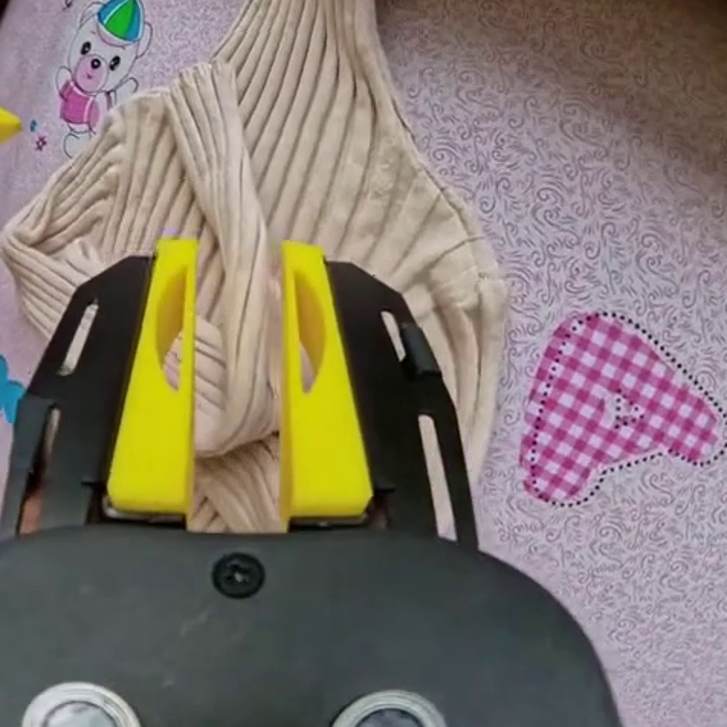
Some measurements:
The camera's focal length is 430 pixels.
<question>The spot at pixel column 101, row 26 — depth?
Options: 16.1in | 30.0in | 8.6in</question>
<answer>8.6in</answer>
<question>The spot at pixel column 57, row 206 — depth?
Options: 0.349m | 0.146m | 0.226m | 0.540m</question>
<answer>0.226m</answer>
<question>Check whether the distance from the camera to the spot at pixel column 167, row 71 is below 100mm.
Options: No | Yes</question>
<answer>No</answer>
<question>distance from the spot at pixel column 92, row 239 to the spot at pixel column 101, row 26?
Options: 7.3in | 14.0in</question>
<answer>7.3in</answer>
